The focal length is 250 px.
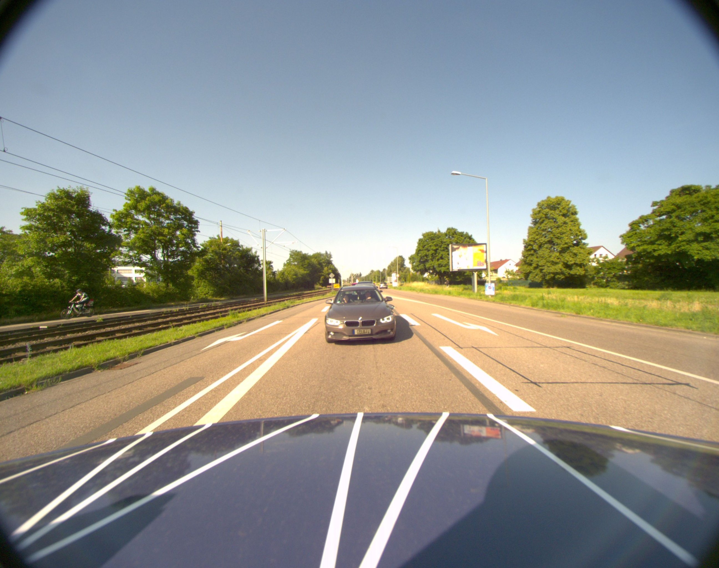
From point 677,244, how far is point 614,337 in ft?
89.9

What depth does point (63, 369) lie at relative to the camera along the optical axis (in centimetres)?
533

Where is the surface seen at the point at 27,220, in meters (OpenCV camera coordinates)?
(-21.79, -4.32, 16.51)

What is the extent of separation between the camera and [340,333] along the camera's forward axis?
5845 mm

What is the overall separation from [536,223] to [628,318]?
40.7 meters

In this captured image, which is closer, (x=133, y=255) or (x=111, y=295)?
(x=111, y=295)

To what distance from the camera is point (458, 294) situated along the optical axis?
2402 centimetres

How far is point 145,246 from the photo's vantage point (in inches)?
955

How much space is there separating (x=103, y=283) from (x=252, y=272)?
2258 cm

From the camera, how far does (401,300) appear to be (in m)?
22.3

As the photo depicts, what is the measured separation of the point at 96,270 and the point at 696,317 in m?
33.2

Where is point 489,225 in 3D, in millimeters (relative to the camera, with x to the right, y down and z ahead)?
(10036, -4767, 19724)

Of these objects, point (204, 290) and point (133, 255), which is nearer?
point (133, 255)

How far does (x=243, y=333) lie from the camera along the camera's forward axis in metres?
9.39

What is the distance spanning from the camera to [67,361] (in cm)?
580

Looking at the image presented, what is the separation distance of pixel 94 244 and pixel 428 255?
56446mm

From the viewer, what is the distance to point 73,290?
18.4 m

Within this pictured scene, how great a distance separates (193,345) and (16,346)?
675 cm

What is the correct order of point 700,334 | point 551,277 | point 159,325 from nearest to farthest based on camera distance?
point 700,334, point 159,325, point 551,277

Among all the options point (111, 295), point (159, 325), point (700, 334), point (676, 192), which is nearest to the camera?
point (700, 334)

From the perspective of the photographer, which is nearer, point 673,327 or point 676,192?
point 673,327

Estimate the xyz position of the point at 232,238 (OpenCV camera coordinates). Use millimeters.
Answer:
(-19147, -7172, 37726)

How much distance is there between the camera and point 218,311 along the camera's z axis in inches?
729
